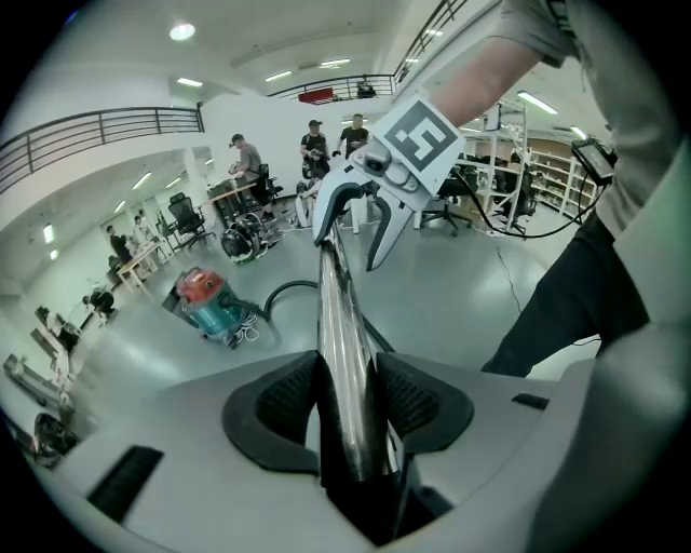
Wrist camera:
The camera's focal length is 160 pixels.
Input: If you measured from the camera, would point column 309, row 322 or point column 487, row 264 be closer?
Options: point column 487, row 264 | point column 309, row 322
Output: point column 309, row 322
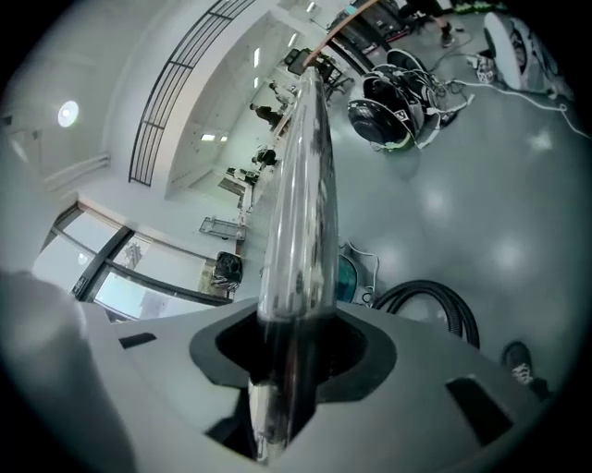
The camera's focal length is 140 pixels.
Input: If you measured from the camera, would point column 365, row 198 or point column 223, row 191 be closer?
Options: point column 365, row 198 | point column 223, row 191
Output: point column 365, row 198
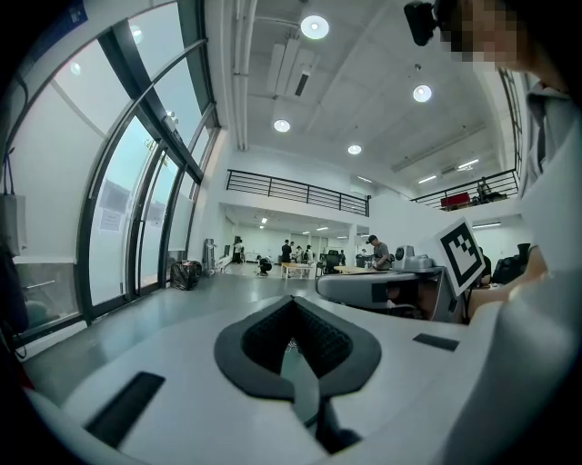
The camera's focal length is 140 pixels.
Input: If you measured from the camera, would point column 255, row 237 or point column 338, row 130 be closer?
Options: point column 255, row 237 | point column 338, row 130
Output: point column 338, row 130
